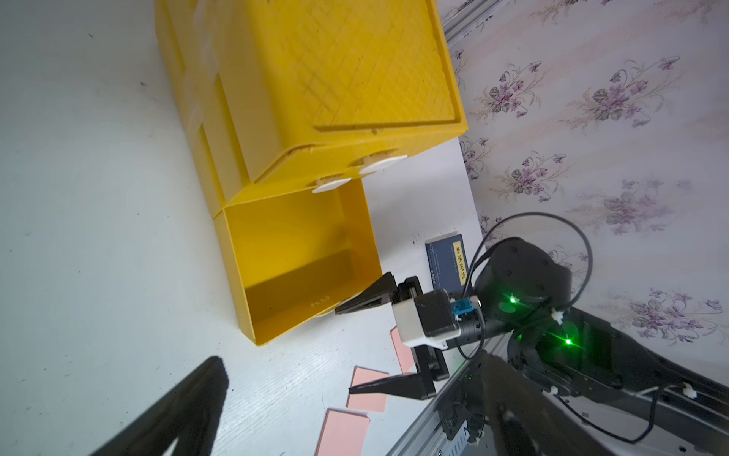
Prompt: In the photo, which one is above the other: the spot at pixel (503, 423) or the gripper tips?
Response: The gripper tips appear above the spot at pixel (503, 423) in the photo.

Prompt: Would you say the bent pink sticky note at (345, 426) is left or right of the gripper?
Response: Left, judging by the image.

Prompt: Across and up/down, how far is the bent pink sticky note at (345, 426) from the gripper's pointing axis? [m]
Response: It's 0.02 m to the left and 0.32 m down.

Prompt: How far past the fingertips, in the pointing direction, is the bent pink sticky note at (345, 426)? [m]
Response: About 0.14 m.

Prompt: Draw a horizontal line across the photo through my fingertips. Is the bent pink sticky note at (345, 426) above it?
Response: No.

